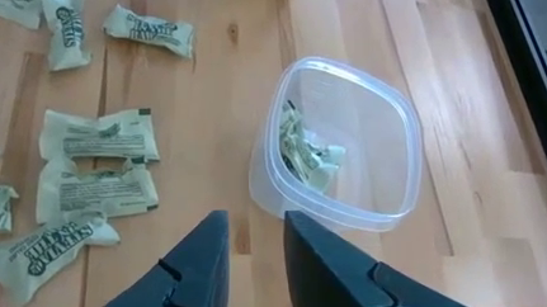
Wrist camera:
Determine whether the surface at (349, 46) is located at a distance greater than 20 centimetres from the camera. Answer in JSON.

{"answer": true}

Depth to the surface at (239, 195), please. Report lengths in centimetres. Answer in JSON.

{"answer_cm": 23.7}

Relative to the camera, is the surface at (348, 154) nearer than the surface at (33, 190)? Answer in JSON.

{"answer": false}

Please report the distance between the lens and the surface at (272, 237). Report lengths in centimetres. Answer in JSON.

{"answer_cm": 23.4}

